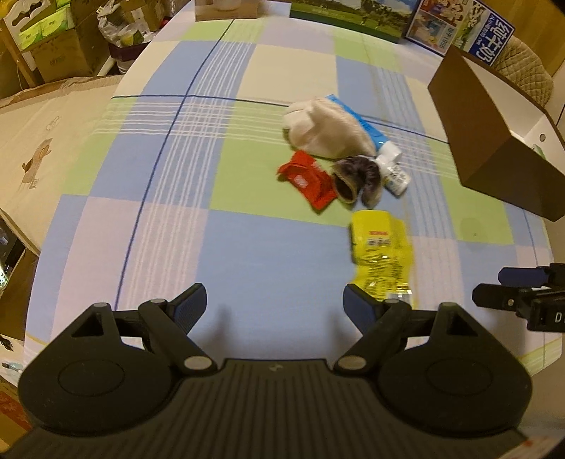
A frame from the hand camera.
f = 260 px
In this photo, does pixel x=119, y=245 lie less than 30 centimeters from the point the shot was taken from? yes
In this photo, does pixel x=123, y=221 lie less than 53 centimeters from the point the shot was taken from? yes
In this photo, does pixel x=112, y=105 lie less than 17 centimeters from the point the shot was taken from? no
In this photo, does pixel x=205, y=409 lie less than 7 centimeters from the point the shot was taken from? yes
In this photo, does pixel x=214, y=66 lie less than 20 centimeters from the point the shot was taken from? no
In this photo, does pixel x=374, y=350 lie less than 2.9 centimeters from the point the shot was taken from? no
